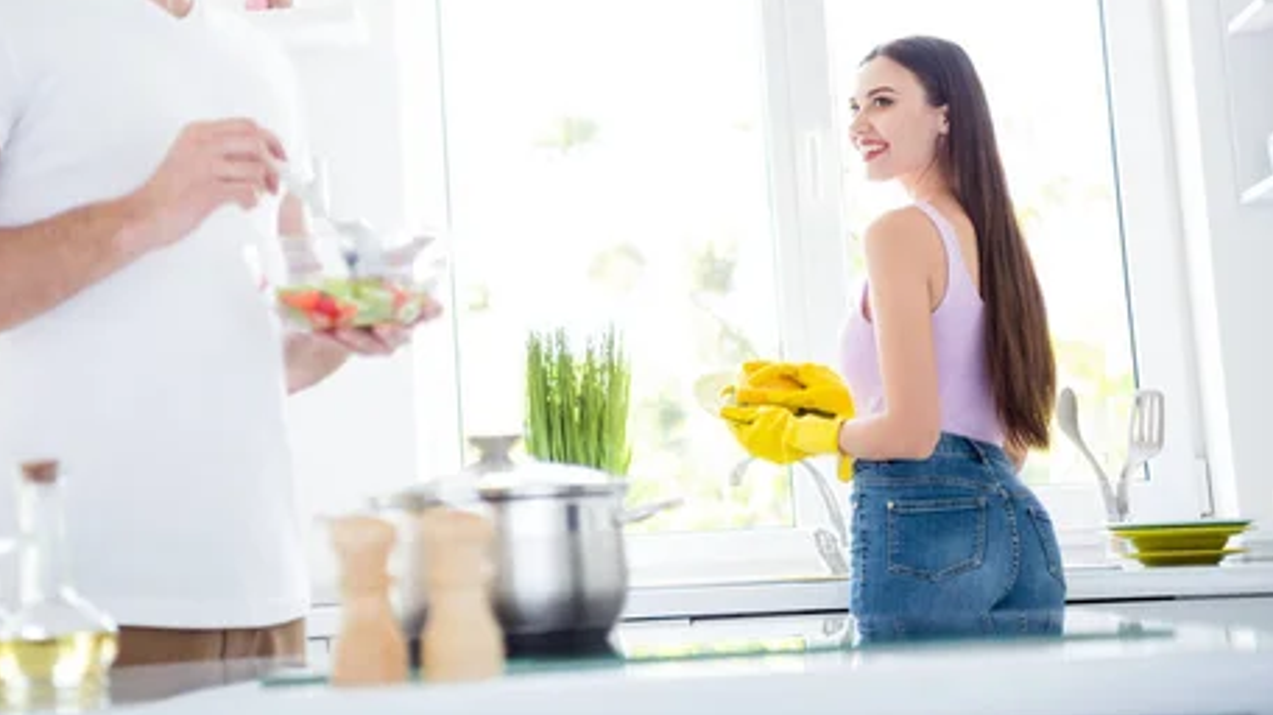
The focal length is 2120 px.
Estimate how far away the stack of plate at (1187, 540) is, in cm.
326.6
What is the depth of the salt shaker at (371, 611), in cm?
132.9
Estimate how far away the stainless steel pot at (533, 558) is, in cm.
143.2
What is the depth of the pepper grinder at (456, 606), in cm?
132.8
